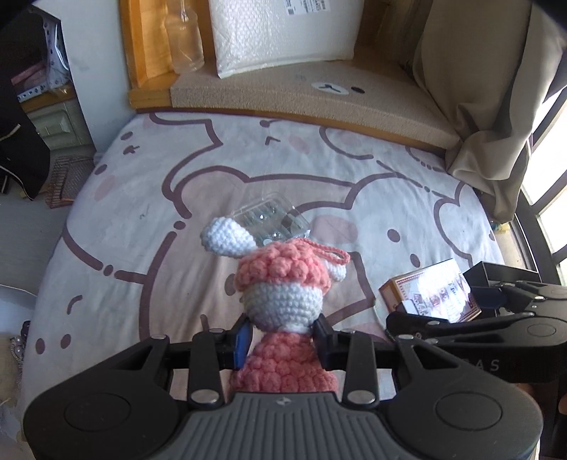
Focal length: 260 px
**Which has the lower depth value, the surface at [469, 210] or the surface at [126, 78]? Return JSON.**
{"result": "surface at [126, 78]"}

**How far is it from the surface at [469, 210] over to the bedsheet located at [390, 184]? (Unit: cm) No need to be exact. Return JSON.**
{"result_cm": 18}

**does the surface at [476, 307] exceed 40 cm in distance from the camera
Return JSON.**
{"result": false}

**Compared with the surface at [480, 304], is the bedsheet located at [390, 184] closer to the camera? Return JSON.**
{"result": false}

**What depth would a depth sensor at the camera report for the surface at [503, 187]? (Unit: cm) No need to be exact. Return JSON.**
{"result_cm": 42}

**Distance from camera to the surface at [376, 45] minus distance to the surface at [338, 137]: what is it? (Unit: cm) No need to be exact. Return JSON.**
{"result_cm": 24}

